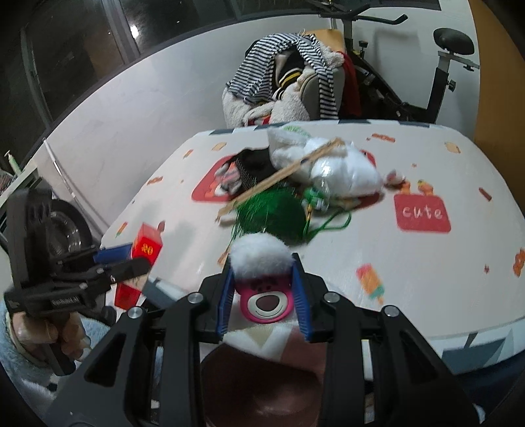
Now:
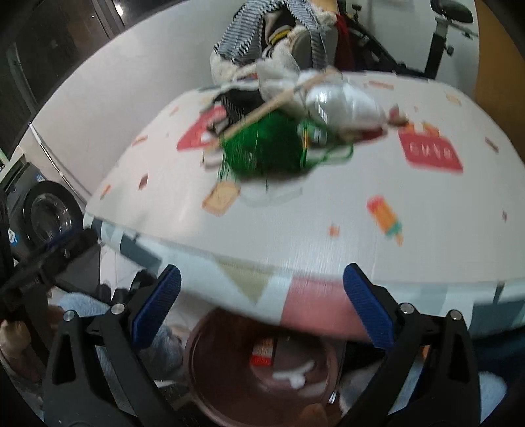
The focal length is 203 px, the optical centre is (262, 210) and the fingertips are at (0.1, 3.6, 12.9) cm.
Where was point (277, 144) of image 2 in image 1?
[284, 219]
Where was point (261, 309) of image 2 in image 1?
[266, 351]
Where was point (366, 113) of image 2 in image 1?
[365, 183]
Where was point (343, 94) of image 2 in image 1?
[344, 166]
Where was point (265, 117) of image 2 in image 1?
[274, 188]
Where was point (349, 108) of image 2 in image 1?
[349, 180]
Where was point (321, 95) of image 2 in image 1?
[325, 168]
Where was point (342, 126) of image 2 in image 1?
[342, 196]
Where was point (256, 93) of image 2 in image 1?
[266, 153]
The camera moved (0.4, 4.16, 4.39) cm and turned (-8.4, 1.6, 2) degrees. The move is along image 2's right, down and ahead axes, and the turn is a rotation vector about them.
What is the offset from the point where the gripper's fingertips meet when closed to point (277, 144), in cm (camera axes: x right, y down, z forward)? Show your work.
In image 1: (284, 219)
Lens distortion: too large to triangulate
Depth: about 20.3 cm
Right of the camera: about 1.5 cm
Down from the camera: about -6.9 cm
From the fingertips = (right, down, depth) - fingertips = (1.5, -6.9, 20.3) - (0.1, 3.6, 12.9) = (1.4, -10.5, 7.4) cm
Between the fingers? no
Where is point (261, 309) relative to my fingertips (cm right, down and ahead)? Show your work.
In image 1: (266, 351)
Lens distortion: too large to triangulate
Depth: about 16.4 cm
Right of the camera: about -0.1 cm
Down from the camera: about 8.7 cm
From the fingertips = (right, down, depth) - fingertips = (-0.1, 8.7, 16.4) - (0.1, 3.6, 12.9) = (-0.2, 5.1, 3.5) cm
Between the fingers? no
